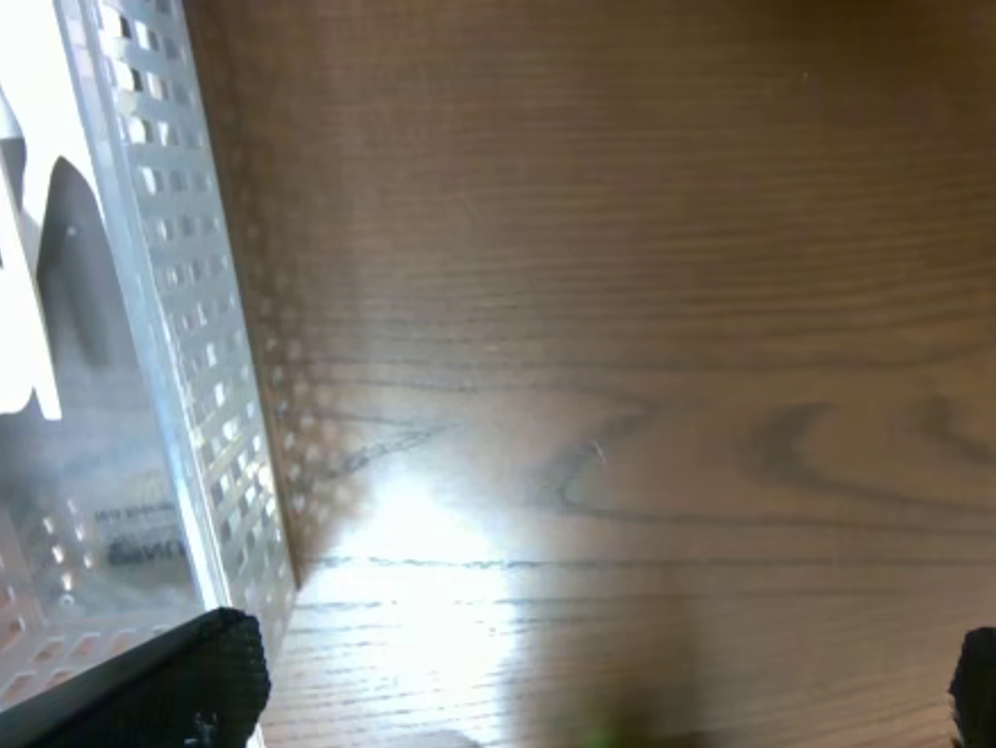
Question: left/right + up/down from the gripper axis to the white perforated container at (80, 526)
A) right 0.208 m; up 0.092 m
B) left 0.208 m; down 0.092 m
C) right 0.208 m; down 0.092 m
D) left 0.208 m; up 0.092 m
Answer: B) left 0.208 m; down 0.092 m

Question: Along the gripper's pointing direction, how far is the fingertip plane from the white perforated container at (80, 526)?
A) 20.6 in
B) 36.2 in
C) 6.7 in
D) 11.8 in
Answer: C) 6.7 in

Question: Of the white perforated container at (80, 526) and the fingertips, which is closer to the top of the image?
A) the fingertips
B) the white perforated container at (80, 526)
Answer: B) the white perforated container at (80, 526)

